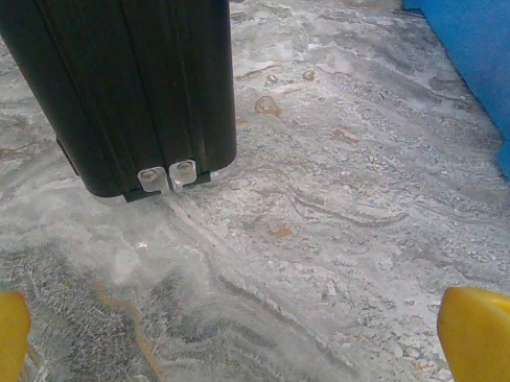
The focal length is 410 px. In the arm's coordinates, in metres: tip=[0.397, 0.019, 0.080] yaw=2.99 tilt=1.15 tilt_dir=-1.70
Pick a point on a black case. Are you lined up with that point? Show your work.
Black case: pixel (115, 44)
Going straight down, the gripper lands at: (237, 378)
Offset right in the image ≈ -0.031 m
Offset up in the image ≈ 0.063 m
Image right, in the arm's axes = (cos(yaw), sin(yaw)) = (cos(2.99), sin(2.99)) = (-0.989, 0.151)
Image up, in the arm's axes = (-sin(yaw), cos(yaw)) = (-0.151, -0.989)
Move = offset right × image right + offset up × image up = -0.031 × (-0.989, 0.151) + 0.063 × (-0.151, -0.989) = (0.021, -0.067) m
Target = tip + move = (0.397, 0.019) + (0.021, -0.067) = (0.418, -0.048) m
Distance to move = √(0.021² + (-0.067)²) = 0.070 m
Lined up (within 0.02 m)? 0.070 ≥ 0.02, so no
